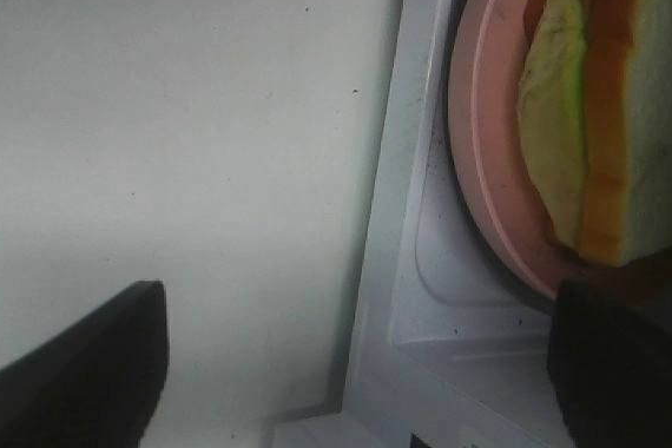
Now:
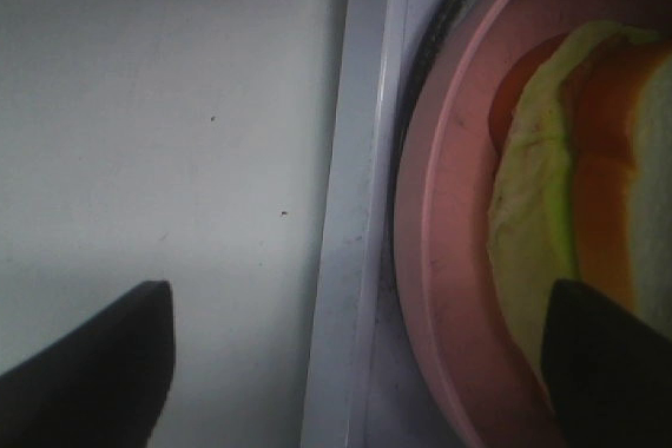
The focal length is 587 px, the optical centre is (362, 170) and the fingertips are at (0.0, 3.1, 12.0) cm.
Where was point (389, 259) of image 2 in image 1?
[440, 120]
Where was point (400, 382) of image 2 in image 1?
[442, 213]
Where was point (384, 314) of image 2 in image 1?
[434, 161]
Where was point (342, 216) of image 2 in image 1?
[405, 85]
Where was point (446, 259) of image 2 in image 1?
[485, 119]
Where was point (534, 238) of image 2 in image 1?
[553, 104]
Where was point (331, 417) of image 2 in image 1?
[392, 228]
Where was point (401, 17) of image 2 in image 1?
out of view
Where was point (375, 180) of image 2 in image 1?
[433, 56]
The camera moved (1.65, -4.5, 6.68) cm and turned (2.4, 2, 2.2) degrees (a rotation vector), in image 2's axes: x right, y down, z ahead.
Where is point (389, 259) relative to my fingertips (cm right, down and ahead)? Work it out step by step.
Match in image 1: (440, 120)
Lens distortion: small
With the camera's turn undone = (440, 120) rotated by (-2.4, -2, -2.2) degrees = (418, 142)
Disparity in y = 142 − 259 = -117 px
Pixels from centre = 142 − 170 = -28 px
Depth = (focal length × move down − pixels from centre × move ahead) ÷ disparity = (587 × (-4.5) − (-28) × 6.68) ÷ (-117) = (-2641.5 − (-187.04)) ÷ (-117) = -2454.46 ÷ (-117) = 21.0 cm
Right of the camera = (x − centre x) × depth ÷ focal length = (389 − 362) × 21.0 ÷ 587 = 1.0 cm
Down from the camera = (y − centre y) × depth ÷ focal length = (259 − 170) × 21.0 ÷ 587 = 3.2 cm
Offset = (right, down, depth) − fingertips = (1.0, 3.2, 21.0) − (0.0, 3.1, 12.0) = (1.0, 0.1, 9.0) cm
Between the fingers? no
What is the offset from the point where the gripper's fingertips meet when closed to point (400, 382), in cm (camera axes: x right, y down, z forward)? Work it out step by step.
Match in image 1: (442, 213)
Lens distortion: small
With the camera's turn undone = (442, 213) rotated by (-2.4, -2, -2.2) degrees = (424, 235)
Disparity in y = 235 − 382 = -147 px
Pixels from centre = 235 − 170 = 65 px
Depth = (focal length × move down − pixels from centre × move ahead) ÷ disparity = (587 × (-4.5) − 65 × 6.68) ÷ (-147) = (-2641.5 − 434.2) ÷ (-147) = -3075.7 ÷ (-147) = 20.9 cm
Right of the camera = (x − centre x) × depth ÷ focal length = (400 − 362) × 20.9 ÷ 587 = 1.4 cm
Down from the camera = (y − centre y) × depth ÷ focal length = (382 − 170) × 20.9 ÷ 587 = 7.5 cm
Offset = (right, down, depth) − fingertips = (1.4, 7.5, 20.9) − (0.0, 3.1, 12.0) = (1.4, 4.4, 8.9) cm
Between the fingers? no
